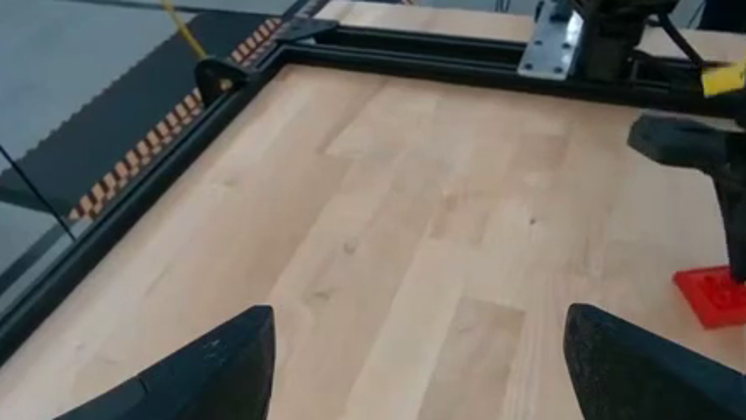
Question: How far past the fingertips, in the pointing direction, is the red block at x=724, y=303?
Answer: That'd be 23.1 centimetres.

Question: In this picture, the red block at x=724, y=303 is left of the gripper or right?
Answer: I'm going with right.

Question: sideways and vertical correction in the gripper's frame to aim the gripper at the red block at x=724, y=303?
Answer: Go 22.6 centimetres to the right and 10.7 centimetres down.

